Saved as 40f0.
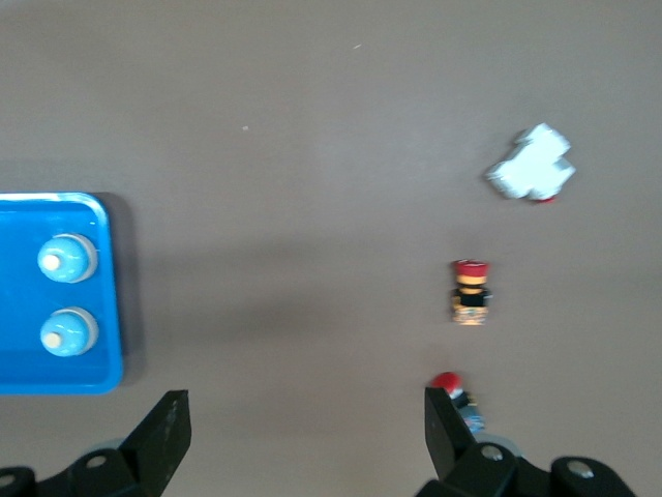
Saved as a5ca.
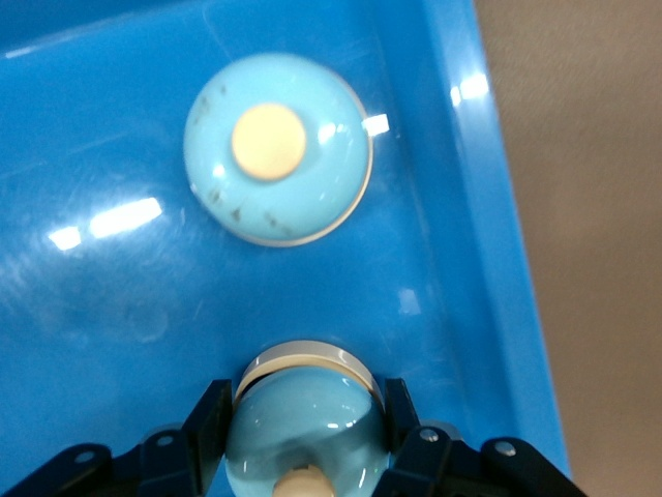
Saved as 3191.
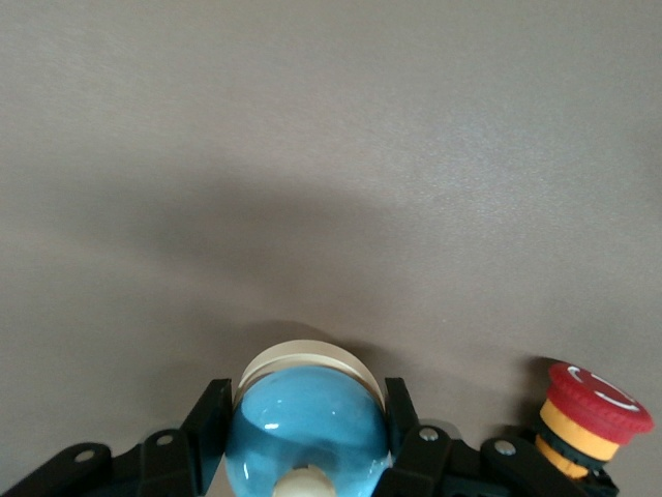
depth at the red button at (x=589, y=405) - 153 millimeters
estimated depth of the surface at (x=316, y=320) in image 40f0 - 526 millimeters
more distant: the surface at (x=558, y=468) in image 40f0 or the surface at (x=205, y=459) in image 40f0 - the surface at (x=205, y=459) in image 40f0
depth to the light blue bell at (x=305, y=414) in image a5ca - 126 millimeters
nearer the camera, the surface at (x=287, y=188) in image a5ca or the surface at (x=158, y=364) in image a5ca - the surface at (x=287, y=188) in image a5ca
